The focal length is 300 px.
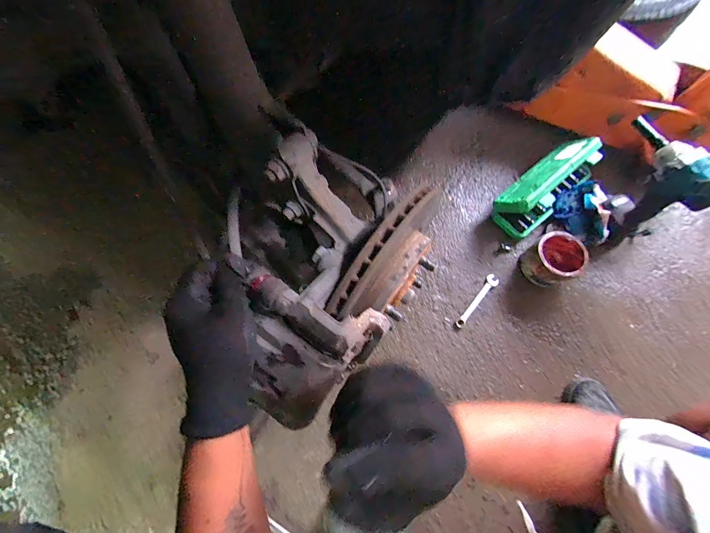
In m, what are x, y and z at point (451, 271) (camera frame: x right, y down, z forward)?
(0.224, 0.011, 0.702)

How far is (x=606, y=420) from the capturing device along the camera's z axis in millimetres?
296

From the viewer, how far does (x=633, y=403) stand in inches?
23.51

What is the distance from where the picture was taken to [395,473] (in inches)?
6.44

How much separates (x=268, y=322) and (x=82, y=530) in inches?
24.83

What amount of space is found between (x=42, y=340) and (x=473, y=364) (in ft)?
3.046

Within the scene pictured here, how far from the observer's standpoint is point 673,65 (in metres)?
0.731

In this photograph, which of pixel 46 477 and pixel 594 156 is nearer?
pixel 46 477

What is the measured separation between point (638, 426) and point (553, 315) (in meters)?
0.428

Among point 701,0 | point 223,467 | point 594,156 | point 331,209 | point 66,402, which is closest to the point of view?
point 223,467

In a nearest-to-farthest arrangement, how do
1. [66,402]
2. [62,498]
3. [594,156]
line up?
[62,498] → [66,402] → [594,156]

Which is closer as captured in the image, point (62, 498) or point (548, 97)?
point (62, 498)

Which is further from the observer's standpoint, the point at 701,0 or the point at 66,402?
the point at 701,0

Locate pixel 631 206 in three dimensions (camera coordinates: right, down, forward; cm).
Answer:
(59.8, -13.1, 65.2)

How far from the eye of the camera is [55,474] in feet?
1.865

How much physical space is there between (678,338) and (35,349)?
1.382 meters

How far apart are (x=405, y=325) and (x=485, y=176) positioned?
448 mm

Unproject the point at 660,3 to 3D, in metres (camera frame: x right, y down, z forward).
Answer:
(0.740, -0.636, 0.729)

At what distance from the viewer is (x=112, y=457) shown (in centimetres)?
57.6

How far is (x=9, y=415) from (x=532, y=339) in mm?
1084

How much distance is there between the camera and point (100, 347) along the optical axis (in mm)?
648

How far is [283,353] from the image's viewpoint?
0.871ft

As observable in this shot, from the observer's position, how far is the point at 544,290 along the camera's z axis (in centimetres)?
67.9
